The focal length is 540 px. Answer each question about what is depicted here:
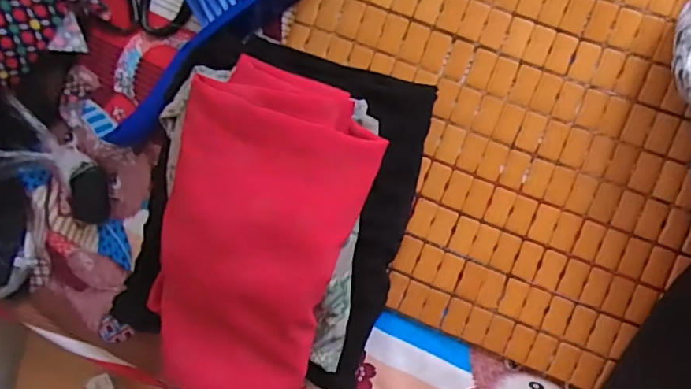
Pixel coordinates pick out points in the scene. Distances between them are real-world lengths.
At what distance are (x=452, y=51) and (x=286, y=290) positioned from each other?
0.804 ft

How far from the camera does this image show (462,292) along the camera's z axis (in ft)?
1.532

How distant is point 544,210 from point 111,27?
430mm

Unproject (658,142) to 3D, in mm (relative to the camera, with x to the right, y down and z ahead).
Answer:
(262, -44, 420)

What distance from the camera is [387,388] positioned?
1.649 ft

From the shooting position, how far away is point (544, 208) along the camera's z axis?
0.447 metres

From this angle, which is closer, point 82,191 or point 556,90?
point 556,90

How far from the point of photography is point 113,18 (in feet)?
1.802

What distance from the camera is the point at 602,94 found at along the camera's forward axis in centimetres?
43.2

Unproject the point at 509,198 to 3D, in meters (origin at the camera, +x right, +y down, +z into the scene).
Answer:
(0.145, 0.003, 0.457)

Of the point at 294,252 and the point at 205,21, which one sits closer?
the point at 294,252

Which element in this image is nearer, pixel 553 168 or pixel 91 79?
pixel 553 168

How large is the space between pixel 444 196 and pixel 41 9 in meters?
0.374

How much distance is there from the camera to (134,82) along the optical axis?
550mm

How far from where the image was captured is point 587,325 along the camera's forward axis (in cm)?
43.3

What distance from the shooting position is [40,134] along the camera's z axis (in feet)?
1.812

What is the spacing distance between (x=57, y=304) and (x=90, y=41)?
0.272 m

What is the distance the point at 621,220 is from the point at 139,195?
1.459 ft

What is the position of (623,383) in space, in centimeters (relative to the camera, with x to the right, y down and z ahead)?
(23.5, 15.9, 42.0)

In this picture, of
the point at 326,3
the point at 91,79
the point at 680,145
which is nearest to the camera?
the point at 680,145

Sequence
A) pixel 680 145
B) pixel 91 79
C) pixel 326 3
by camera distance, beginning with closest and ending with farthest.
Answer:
1. pixel 680 145
2. pixel 326 3
3. pixel 91 79

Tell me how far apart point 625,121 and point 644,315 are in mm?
163

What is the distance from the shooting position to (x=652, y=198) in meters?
0.421
